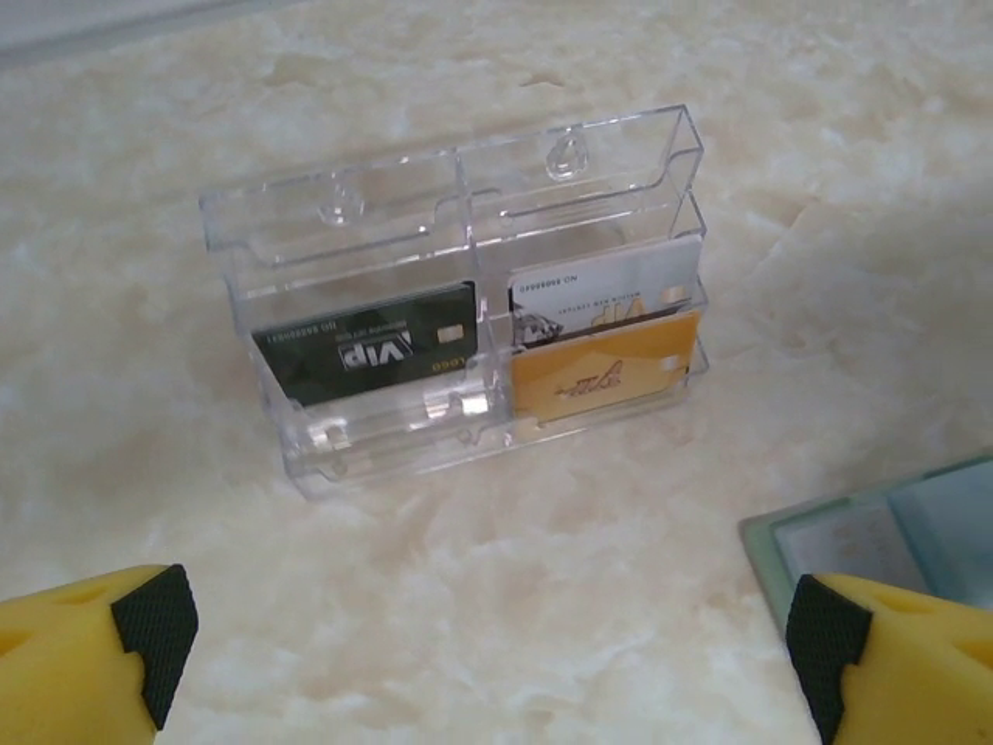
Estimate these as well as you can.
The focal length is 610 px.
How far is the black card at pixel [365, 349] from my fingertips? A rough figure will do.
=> About 7 inches straight-line.
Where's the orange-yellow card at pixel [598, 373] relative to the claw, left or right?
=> Confirmed: right.
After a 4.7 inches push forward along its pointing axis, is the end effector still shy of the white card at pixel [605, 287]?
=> yes
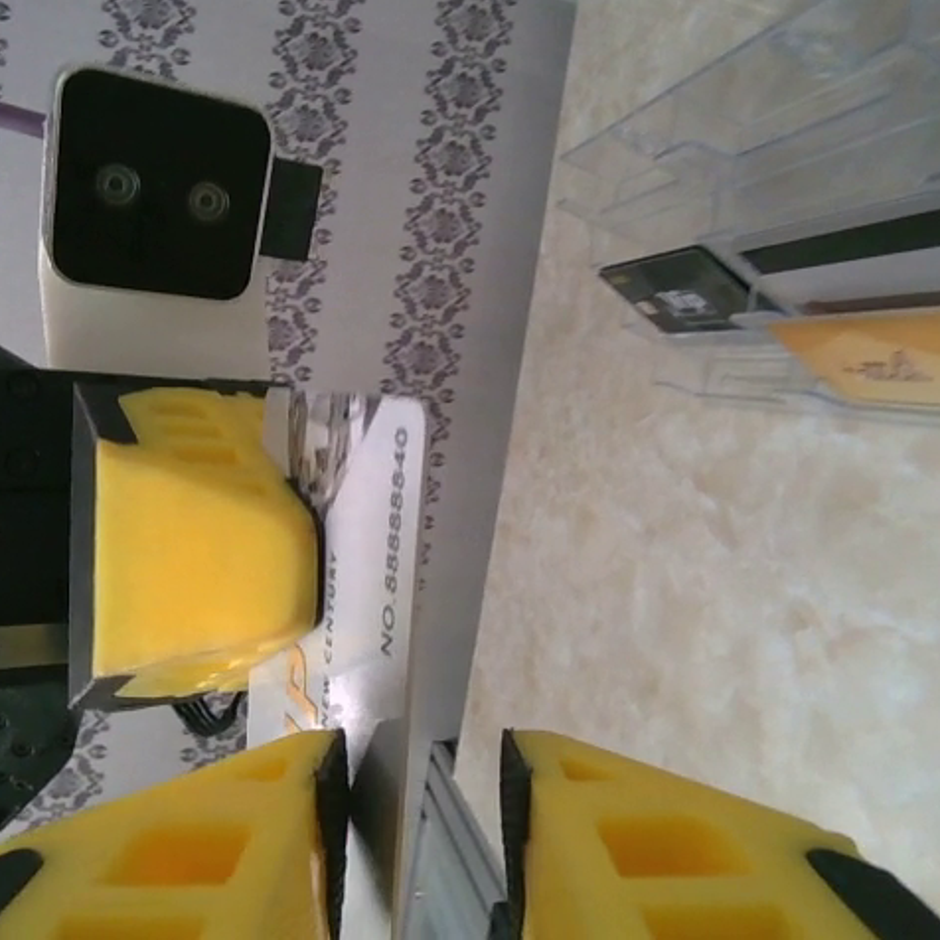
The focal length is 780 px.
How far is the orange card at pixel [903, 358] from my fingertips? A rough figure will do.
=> About 9 inches straight-line.
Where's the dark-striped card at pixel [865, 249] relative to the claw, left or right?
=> Confirmed: right.
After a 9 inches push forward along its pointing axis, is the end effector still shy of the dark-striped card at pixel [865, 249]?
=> no
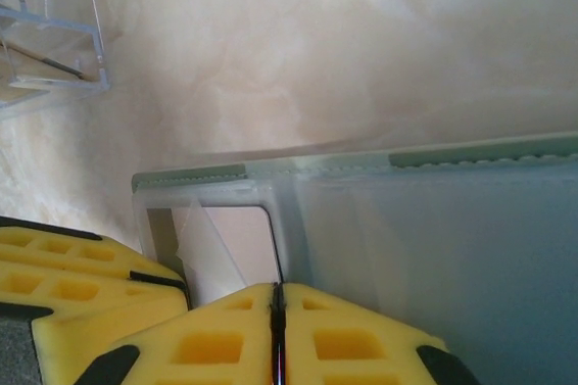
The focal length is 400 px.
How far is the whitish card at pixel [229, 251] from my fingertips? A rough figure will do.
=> About 1 inch straight-line.
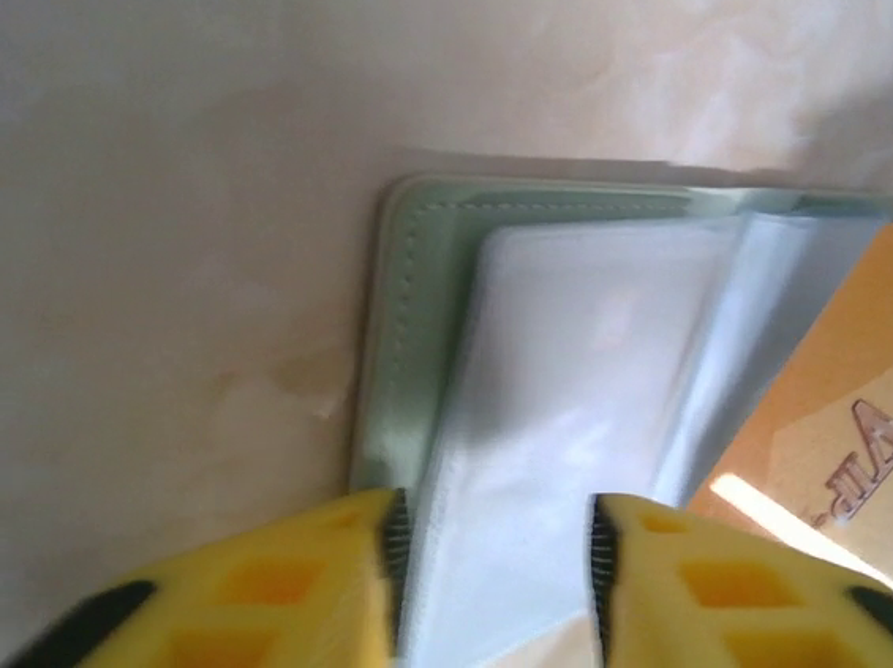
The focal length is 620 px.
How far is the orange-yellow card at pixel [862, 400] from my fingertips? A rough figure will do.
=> About 4 inches straight-line.
